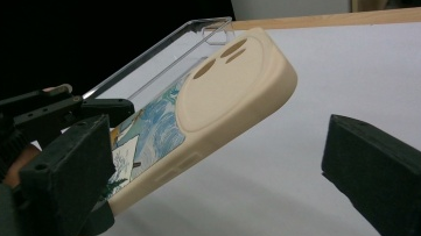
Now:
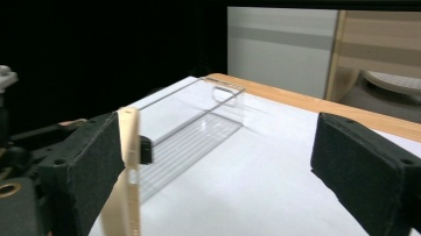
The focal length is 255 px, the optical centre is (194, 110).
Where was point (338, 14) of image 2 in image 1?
out of view
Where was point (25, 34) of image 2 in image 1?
[29, 39]
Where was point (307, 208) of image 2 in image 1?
[315, 121]
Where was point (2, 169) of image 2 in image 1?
moved
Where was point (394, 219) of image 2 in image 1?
on the gripper
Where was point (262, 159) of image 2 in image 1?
hidden
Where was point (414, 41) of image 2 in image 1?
out of view
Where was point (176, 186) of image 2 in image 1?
hidden
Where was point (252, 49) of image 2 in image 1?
out of view
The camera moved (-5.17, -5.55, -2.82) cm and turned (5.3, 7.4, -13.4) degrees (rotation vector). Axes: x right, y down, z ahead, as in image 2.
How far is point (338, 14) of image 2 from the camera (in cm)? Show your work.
Same point in image 1: out of view, so can't triangulate
Depth by eye ≈ 130.3 cm
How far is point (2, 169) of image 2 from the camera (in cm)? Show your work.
Same point in image 1: it moved, so can't triangulate
Depth by eye ≈ 15.7 cm
